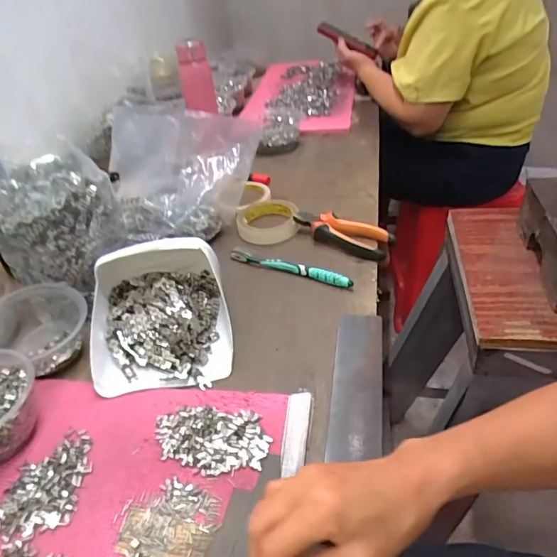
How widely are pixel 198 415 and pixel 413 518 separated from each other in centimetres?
22.2

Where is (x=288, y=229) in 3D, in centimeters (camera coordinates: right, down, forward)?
(1.6, -7.5, 69.5)

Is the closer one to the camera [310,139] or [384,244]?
[384,244]

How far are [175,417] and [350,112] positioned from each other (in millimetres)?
859

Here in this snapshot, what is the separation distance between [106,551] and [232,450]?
0.122 m

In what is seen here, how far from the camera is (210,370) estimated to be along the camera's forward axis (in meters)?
0.496

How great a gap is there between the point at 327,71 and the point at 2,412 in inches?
47.74

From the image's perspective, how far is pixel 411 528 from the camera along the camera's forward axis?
28.3cm

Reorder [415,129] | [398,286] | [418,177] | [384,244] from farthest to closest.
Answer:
[398,286] > [418,177] > [415,129] > [384,244]

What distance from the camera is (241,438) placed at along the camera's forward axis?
415 mm

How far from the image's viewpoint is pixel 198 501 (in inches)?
14.87

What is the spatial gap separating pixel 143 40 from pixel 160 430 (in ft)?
3.772

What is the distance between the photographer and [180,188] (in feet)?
2.254

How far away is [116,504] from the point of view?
38.7 cm

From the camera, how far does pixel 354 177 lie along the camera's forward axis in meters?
0.823

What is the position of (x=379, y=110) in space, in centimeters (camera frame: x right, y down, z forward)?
(24.7, -40.9, 111.7)

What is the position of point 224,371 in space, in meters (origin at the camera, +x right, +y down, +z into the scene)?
(-0.059, 0.100, 0.494)

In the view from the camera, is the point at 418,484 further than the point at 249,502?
No

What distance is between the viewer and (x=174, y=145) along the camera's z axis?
2.210ft

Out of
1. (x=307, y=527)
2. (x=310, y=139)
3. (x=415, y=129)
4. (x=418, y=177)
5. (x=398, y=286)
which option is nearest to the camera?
(x=307, y=527)

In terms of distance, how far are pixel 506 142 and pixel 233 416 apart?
100.4cm

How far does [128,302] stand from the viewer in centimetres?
54.2

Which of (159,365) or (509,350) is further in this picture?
(509,350)
